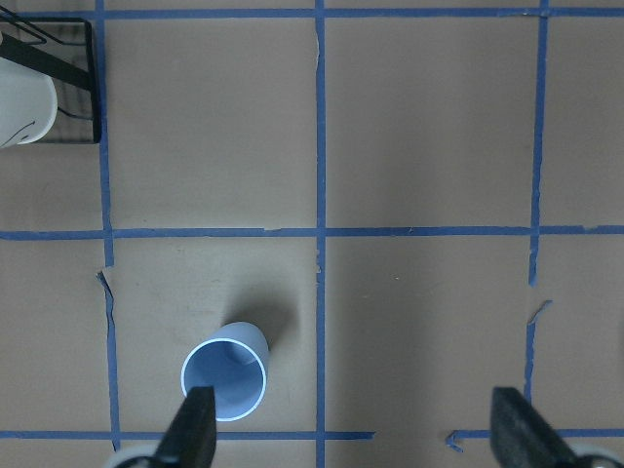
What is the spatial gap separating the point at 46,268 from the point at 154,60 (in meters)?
0.265

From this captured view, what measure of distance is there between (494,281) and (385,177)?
0.172 meters

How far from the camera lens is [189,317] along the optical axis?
1.710ft

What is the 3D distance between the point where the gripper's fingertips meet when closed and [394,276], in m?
0.364

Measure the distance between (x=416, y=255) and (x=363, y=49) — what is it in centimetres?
23.6

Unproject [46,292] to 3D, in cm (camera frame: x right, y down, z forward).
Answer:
(-30.8, 6.6, 51.8)

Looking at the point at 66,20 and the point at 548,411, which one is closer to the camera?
the point at 66,20

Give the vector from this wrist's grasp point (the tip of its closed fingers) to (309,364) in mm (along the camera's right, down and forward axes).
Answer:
(-18, 92, 365)

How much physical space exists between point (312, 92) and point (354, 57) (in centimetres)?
5.9

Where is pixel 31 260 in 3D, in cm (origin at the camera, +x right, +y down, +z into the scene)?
(-32.3, 2.9, 51.5)

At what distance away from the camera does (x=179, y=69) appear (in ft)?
1.631

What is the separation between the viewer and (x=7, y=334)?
1.714 feet

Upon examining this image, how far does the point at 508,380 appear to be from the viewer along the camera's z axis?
52.5 centimetres

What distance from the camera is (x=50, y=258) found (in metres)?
0.515

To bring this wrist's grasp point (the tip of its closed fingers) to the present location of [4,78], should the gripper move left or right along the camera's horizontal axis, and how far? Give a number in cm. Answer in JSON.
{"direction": "left", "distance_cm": 26.0}

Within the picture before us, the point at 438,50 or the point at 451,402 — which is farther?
the point at 451,402

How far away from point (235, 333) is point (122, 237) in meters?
0.180

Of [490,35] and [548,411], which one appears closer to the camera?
[490,35]

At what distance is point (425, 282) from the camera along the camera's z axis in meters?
0.516

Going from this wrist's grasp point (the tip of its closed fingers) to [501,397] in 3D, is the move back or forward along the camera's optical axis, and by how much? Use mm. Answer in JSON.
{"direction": "back", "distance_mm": 22}

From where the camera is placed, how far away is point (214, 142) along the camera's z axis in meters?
0.504

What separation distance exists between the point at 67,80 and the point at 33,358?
31.8 cm

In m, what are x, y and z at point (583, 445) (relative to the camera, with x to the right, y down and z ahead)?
(0.317, 0.247, 0.530)

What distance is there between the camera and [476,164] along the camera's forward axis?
0.505 meters

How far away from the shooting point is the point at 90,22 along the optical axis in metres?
0.488
